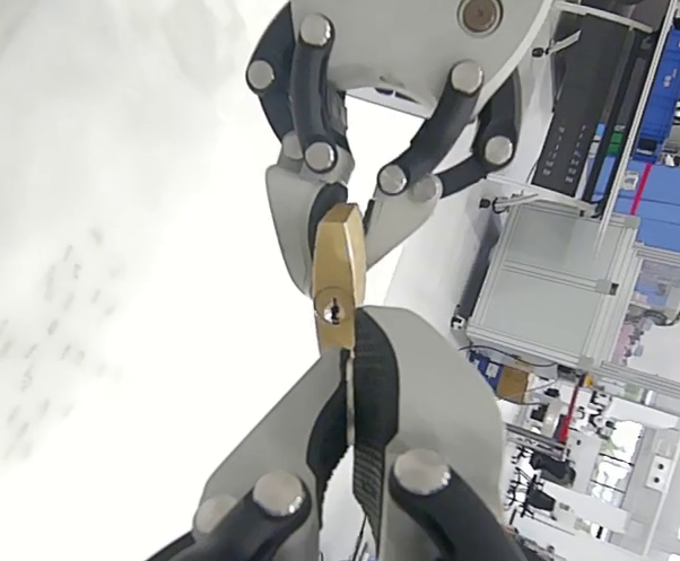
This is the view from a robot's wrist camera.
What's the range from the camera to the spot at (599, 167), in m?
3.223 m
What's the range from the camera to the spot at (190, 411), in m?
0.360 m
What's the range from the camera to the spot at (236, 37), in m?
0.326 m
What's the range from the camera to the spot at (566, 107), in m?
3.379 m
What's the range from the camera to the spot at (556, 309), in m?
3.474 m
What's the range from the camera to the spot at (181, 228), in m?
0.320 m
